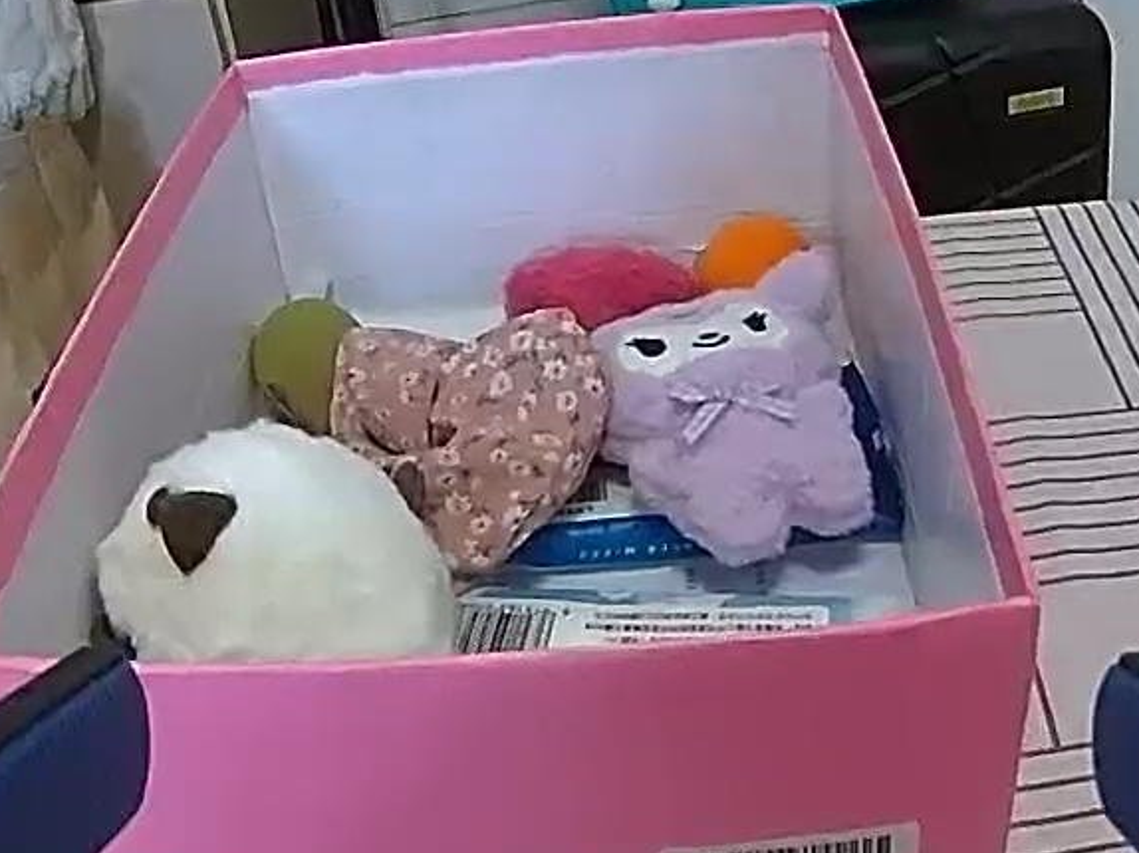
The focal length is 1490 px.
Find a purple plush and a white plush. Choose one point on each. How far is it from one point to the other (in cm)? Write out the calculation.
Purple plush: at (735, 435), depth: about 38.6 cm
White plush: at (316, 570), depth: about 31.8 cm
Difference across the image: about 10.0 cm
Depth difference = 38.6 - 31.8 = 6.8 cm
Total distance = sqrt(difference across the image^2 + depth difference^2) = sqrt(10.0^2 + 6.8^2) = 12.1 cm
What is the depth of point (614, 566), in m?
0.41
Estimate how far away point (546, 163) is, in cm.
50.3
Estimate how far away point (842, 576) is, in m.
0.39
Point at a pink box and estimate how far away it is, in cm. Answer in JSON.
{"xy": [459, 820], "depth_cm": 26.1}
